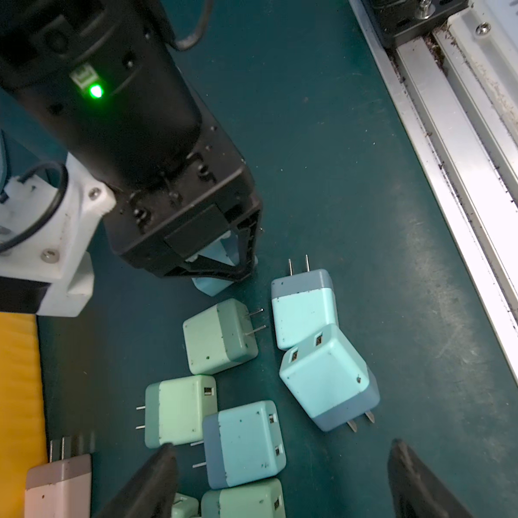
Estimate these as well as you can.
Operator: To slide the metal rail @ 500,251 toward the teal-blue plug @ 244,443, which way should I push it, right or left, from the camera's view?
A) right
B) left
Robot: B) left
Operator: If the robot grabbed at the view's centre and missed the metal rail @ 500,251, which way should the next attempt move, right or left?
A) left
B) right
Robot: B) right
